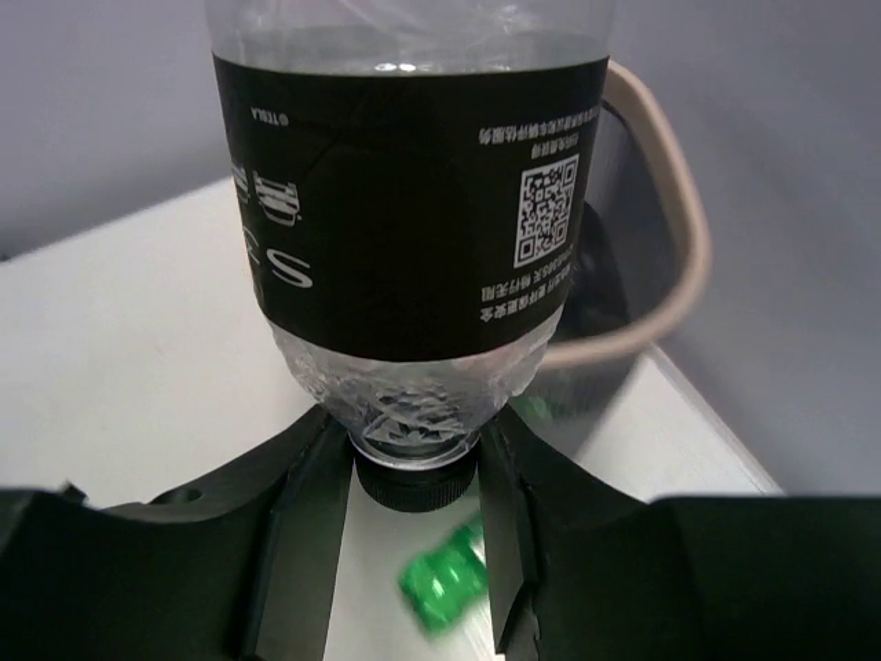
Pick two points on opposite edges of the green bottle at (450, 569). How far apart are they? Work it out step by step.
True size ≈ 5.3 cm
Edge pixels: (435, 548), (474, 602)
Apparent size = √((474 - 435)² + (602 - 548)²) = 67 px
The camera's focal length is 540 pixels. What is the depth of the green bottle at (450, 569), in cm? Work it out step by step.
Distance = focal length · true size / apparent size = 540 · 5.3 / 67 = 42.7 cm
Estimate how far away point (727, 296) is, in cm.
47.9
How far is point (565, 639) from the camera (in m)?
0.06
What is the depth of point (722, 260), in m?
0.47
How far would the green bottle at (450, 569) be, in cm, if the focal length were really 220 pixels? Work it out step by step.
Distance = focal length · true size / apparent size = 220 · 5.3 / 67 = 17.4 cm
